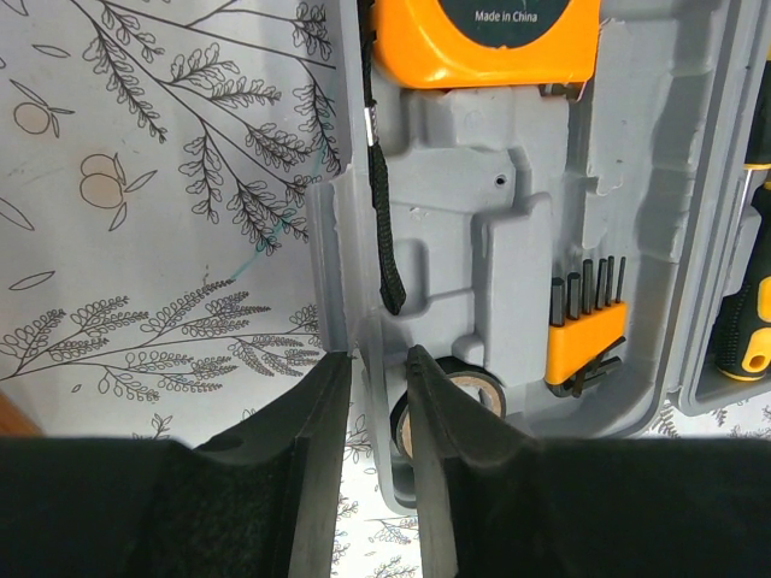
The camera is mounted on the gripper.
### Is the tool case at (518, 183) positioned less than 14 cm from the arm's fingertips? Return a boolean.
true

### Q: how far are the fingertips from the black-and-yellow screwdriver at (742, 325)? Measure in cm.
16.0 cm

